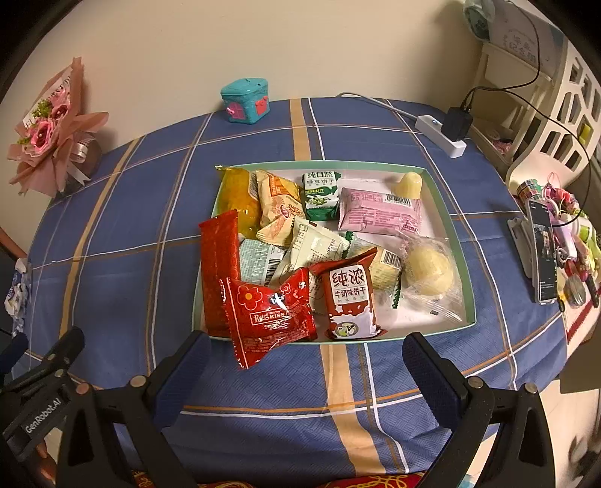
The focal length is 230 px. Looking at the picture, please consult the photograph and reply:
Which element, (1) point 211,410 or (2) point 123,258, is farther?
(2) point 123,258

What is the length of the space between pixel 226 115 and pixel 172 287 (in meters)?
0.414

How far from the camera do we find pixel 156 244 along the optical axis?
0.280 meters

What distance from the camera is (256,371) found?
206mm

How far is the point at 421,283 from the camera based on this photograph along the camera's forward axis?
206mm

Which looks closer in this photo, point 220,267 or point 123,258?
point 220,267

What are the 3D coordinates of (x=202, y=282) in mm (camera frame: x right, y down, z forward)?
(-105, 19, 222)

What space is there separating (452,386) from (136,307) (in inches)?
12.74

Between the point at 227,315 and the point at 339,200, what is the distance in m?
0.179

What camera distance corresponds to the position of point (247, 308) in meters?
0.168

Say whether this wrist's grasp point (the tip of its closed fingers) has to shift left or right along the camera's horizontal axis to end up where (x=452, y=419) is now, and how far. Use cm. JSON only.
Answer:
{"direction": "right", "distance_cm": 5.1}

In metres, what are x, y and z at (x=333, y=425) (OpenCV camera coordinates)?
(0.027, 0.149, 0.176)

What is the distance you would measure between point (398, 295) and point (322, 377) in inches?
4.39

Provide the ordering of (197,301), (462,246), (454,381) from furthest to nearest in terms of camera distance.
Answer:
(462,246) > (197,301) > (454,381)

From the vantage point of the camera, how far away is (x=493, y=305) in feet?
0.733

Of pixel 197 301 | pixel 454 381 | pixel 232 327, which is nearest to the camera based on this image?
pixel 454 381

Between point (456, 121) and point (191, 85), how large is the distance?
0.578m

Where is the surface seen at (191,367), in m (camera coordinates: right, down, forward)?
(-0.046, 0.043, 0.080)

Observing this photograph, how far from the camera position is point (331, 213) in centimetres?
26.7

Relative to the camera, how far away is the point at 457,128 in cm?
30.8

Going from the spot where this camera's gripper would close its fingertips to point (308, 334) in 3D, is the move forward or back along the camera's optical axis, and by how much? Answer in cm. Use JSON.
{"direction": "forward", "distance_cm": 6.0}

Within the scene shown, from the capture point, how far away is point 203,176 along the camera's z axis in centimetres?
33.4

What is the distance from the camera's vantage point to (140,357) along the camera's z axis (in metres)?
0.210

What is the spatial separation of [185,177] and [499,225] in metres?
0.537

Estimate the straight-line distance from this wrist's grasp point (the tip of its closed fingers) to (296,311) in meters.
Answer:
0.053

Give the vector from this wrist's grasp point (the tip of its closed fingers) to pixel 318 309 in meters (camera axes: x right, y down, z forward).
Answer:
(0.013, 0.008, 0.097)

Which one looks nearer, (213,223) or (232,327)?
(232,327)
